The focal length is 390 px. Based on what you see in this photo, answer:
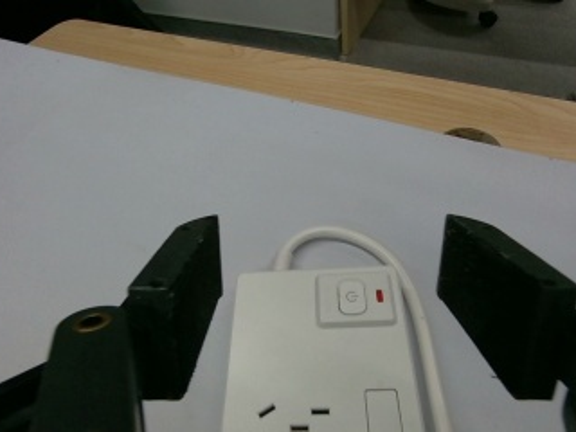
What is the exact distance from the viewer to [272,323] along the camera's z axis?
19.4cm

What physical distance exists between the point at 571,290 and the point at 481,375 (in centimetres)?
14.8

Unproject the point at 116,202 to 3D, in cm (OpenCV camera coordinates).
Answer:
(-12.7, -1.0, 29.1)

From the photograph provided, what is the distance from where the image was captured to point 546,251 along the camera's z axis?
0.225 m

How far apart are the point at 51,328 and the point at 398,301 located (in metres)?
0.201

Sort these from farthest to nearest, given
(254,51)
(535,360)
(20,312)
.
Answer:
(254,51) > (20,312) > (535,360)

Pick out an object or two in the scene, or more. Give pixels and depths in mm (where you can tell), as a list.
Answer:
- white cable (405, 290)
- strip (312, 369): 178 mm

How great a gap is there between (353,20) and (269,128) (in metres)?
1.332

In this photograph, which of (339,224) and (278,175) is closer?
(339,224)

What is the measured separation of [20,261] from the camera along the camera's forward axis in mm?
268

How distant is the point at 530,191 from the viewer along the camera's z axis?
25.2cm

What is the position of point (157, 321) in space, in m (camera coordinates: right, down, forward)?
(-0.024, 0.019, 0.072)

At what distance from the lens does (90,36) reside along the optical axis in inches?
19.82

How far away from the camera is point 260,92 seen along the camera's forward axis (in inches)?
15.25

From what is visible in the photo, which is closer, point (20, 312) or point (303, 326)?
point (303, 326)

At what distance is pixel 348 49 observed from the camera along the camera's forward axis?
147.2 cm

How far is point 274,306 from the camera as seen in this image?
199 mm

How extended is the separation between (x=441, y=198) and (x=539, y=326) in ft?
0.659
